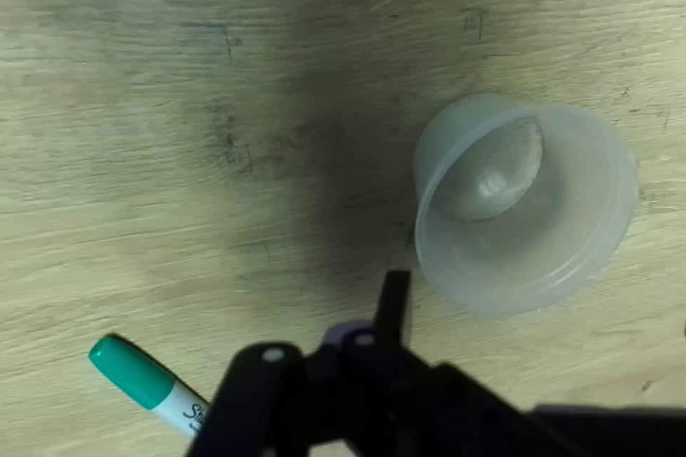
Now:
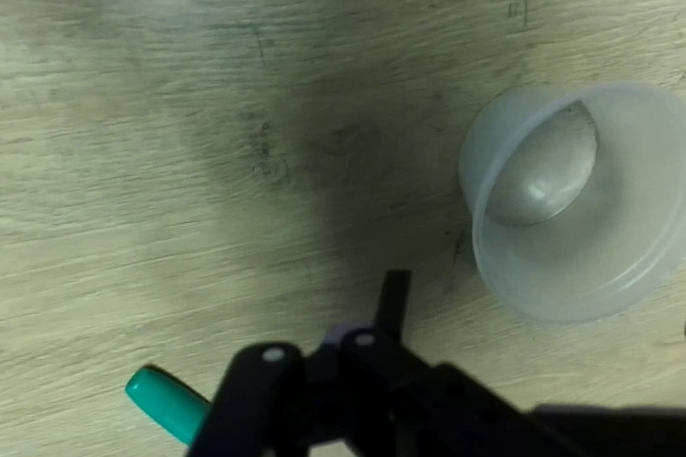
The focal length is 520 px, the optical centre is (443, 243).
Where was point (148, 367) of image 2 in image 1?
[111, 336]
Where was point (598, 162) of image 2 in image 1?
[543, 167]
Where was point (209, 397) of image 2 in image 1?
[169, 365]
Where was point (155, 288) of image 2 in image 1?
[120, 263]
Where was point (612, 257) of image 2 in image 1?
[547, 256]
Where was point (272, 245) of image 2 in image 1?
[234, 228]
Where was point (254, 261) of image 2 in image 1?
[216, 242]
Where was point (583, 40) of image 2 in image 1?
[534, 55]
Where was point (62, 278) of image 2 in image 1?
[30, 250]
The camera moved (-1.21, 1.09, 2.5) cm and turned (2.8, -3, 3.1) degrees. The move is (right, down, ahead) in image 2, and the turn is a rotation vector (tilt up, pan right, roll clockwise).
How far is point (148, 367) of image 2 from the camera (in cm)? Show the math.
Same point in image 1: (111, 336)
Lens distortion: small
With the camera's turn undone = (111, 336) rotated by (-2.8, 3, -3.1) degrees = (151, 376)
Parallax in y = 376 - 367 = 9 px, too small to triangulate
Depth by eye ≈ 28.9 cm
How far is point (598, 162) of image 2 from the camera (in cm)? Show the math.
Same point in image 1: (543, 167)
Lens distortion: small
With the camera's turn undone = (543, 167) rotated by (-2.8, 3, -3.1) degrees = (567, 186)
Parallax in x = 567 - 598 = -31 px
Pixels from centre = 567 - 443 = 124 px
Depth = (focal length × move right - pixels from centre × move ahead) / parallax = (520 × (-1.21) - 124 × 2.5) / (-31) = (-629.2 - 310) / (-31) = -939.2 / (-31) = 30.3 cm
